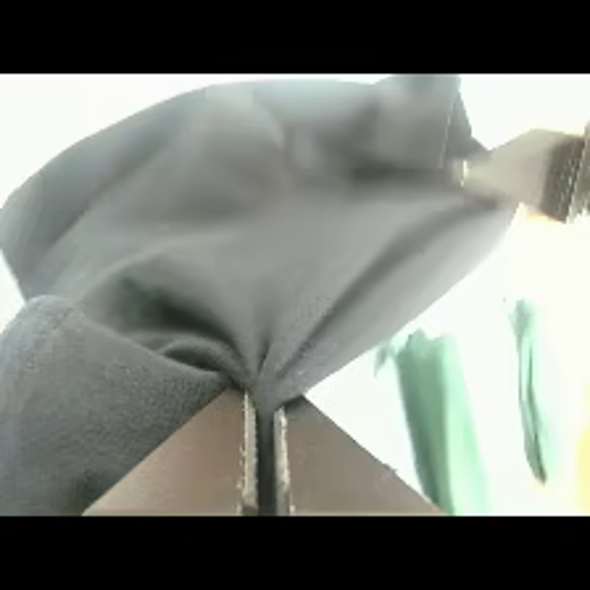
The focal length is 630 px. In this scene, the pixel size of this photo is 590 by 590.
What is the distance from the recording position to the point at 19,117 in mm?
443

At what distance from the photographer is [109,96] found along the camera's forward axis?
478mm

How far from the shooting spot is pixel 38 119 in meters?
0.449
